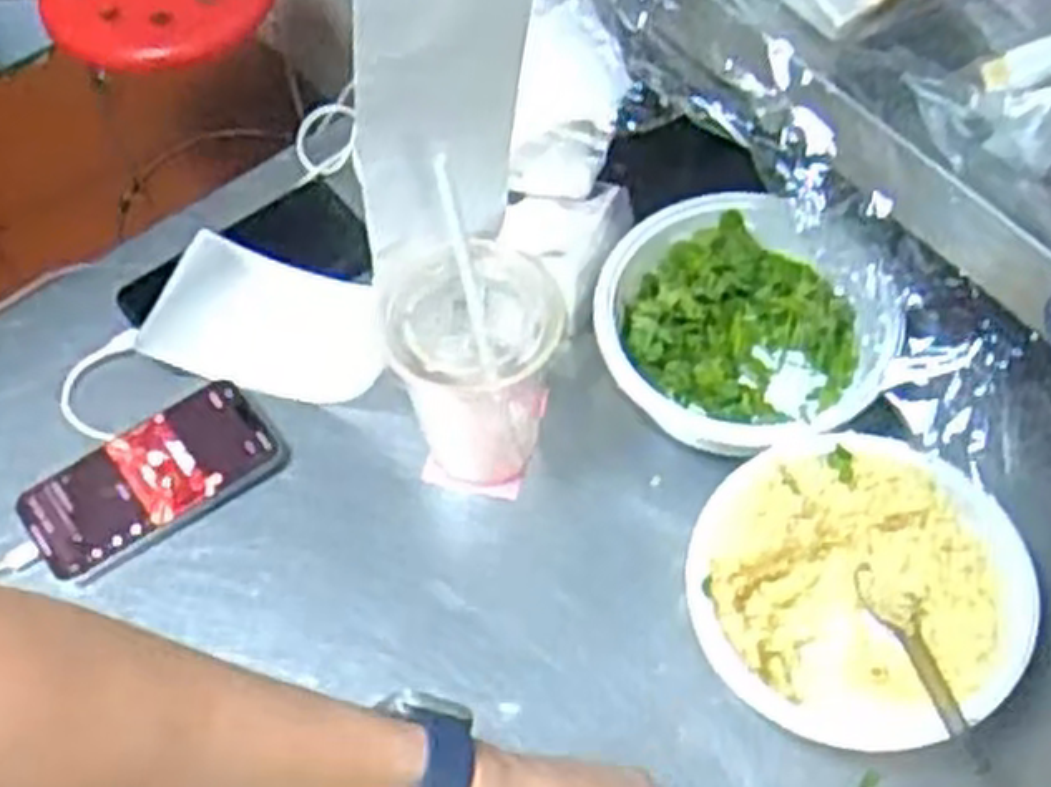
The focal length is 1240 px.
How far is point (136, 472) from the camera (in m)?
0.720
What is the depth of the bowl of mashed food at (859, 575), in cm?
65.0
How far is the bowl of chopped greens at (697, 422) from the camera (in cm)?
73.5
